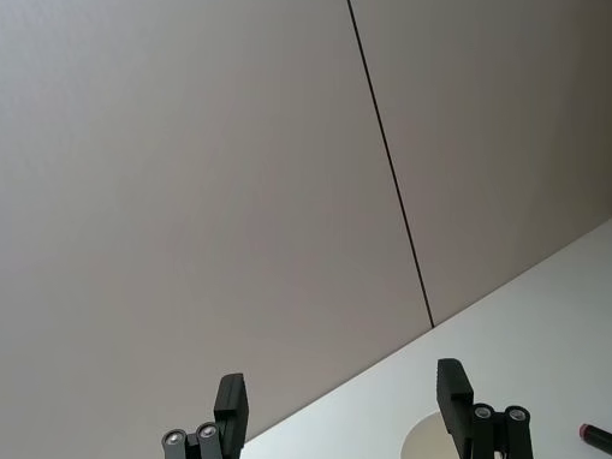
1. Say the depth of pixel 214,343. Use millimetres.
537 millimetres
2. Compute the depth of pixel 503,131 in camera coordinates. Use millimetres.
671 millimetres
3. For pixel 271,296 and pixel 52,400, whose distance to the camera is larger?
pixel 271,296
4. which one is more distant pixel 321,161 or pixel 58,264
pixel 321,161
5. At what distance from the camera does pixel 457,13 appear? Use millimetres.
609 millimetres
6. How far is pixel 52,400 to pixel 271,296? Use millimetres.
243 millimetres
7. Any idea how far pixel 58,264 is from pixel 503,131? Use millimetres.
589 millimetres
